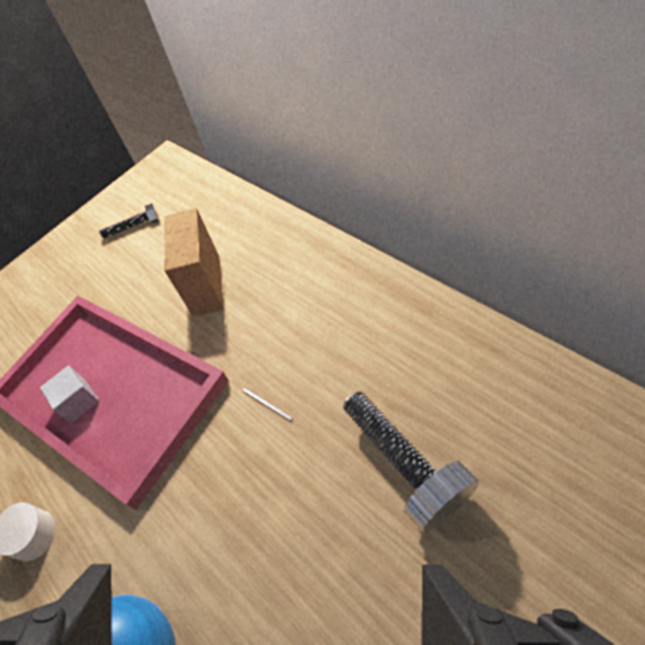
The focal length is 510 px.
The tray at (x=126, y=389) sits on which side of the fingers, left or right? Left.
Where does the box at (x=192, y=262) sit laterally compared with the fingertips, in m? 0.062 meters to the left.
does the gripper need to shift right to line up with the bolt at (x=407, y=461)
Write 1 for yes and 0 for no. 1
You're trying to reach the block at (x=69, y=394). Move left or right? Left.
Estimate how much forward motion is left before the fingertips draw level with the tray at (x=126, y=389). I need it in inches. About 12.7 inches.
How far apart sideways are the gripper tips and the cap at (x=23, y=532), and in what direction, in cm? 17.8 centimeters to the left.
